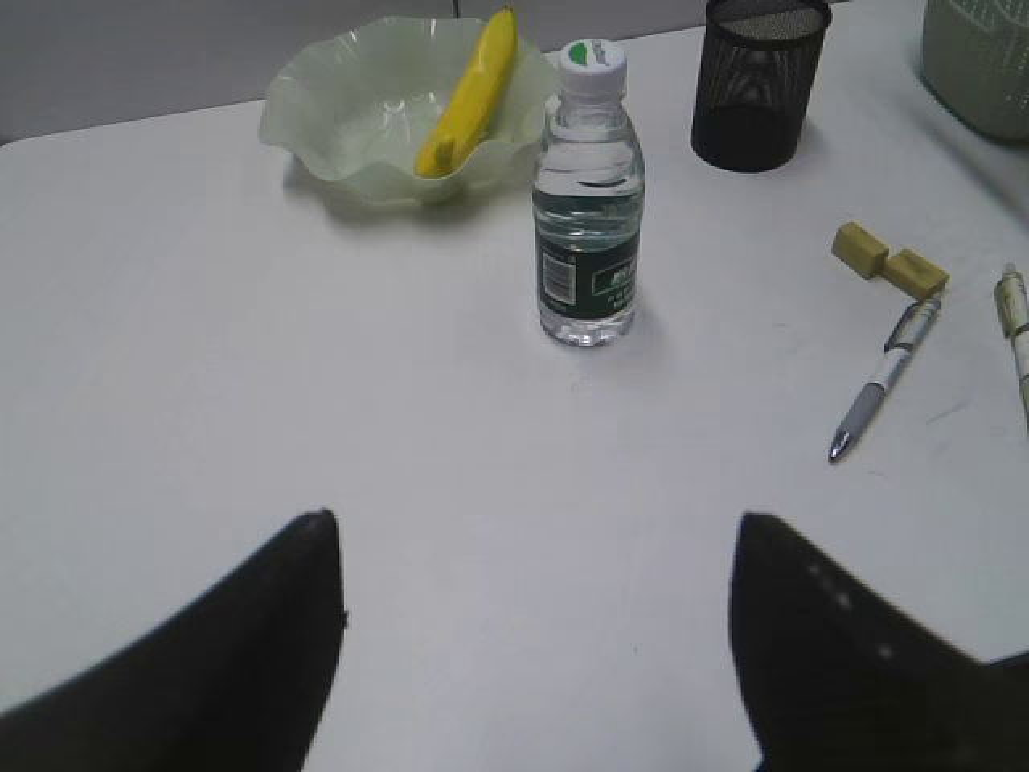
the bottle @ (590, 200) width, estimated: 6cm
